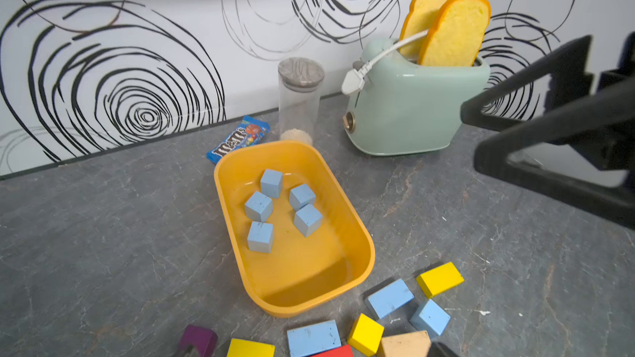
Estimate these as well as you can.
In camera-relative terms, what left/right, up/down and forward/back movement carries the blue candy packet seen at (252, 129) to the position of the blue block seen at (429, 319)? (Unit: millimetres) Roughly is fine. Use signs: + is right and down and forward.
263, 275, -185
Is the blue block seen at (429, 319) to the left or right of the light-blue block seen at (313, 338) in the image?
right
Down or up in the picture: which way must the blue candy packet go to end up at the yellow tray seen at (311, 269)?
down
relative to the yellow tray seen at (311, 269), is the blue block seen at (429, 319) left or right in the picture?
right
If the robot picked up the light-blue block seen at (313, 338) and carried it to the blue candy packet, would that object end up farther from the camera or closer to it than where it started?
farther
